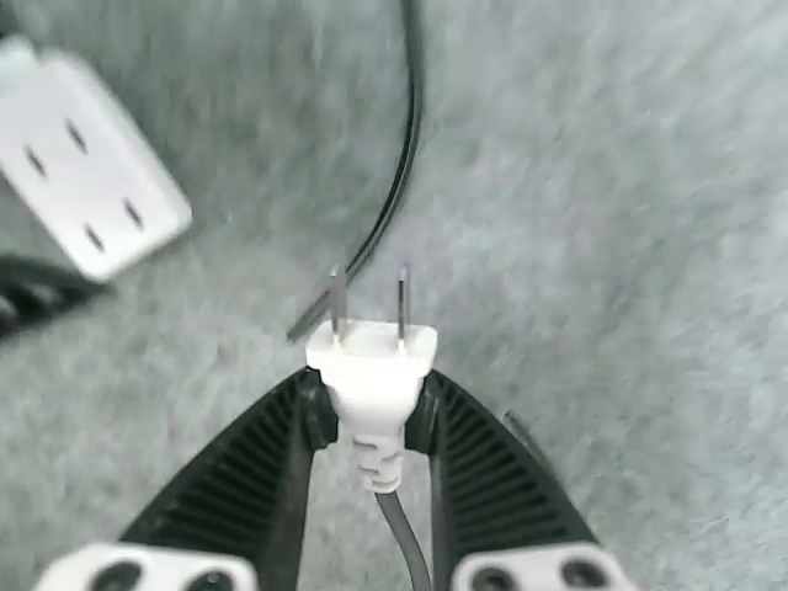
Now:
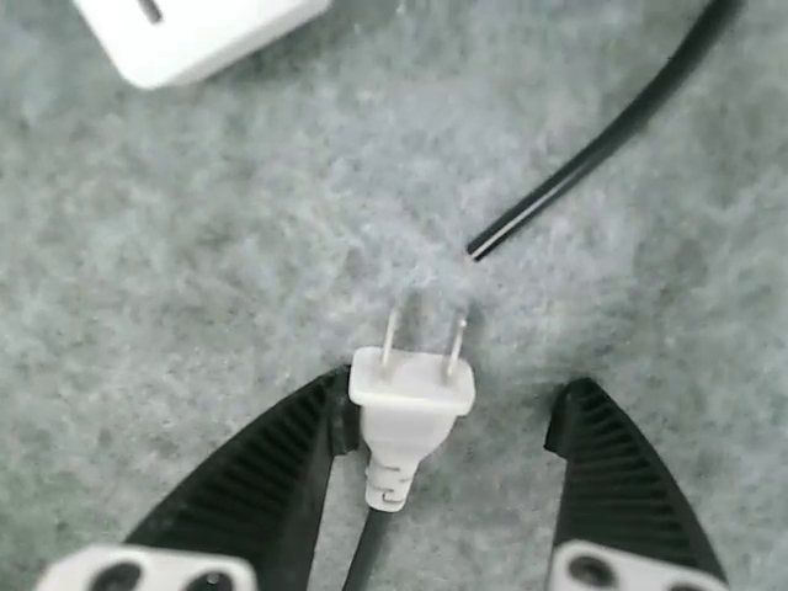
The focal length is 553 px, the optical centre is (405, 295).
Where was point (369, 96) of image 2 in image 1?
[220, 261]
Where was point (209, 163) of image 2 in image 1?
[130, 309]
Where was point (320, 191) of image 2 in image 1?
[197, 315]
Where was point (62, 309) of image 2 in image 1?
[40, 405]
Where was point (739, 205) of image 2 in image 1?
[433, 295]
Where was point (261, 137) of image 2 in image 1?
[160, 289]
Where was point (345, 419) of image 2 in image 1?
on the gripper
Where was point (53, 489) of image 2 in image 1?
[32, 534]
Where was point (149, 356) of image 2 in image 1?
[97, 428]
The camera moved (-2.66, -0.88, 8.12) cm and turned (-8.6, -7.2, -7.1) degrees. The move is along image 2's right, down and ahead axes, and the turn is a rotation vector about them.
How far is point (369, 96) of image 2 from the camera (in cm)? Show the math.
Match in image 1: (220, 261)
Lens distortion: small
Corrected for the turn = (220, 261) rotated by (8.6, 7.2, 7.1) degrees = (302, 161)
Shift in x = 302 − 369 = -67 px
Pixels from centre = 302 − 405 = -103 px
Depth = (focal length × move right − pixels from centre × move ahead) / shift = (553 × (-2.66) − (-103) × 8.12) / (-67) = (-1470.98 − (-836.36)) / (-67) = -634.62 / (-67) = 9.5 cm
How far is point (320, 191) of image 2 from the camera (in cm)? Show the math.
Match in image 1: (197, 315)
Lens distortion: small
Corrected for the turn = (197, 315) rotated by (8.6, 7.2, 7.1) degrees = (276, 212)
Shift in x = 276 − 320 = -44 px
Pixels from centre = 276 − 405 = -129 px
Depth = (focal length × move right − pixels from centre × move ahead) / shift = (553 × (-2.66) − (-129) × 8.12) / (-44) = (-1470.98 − (-1047.48)) / (-44) = -423.5 / (-44) = 9.6 cm
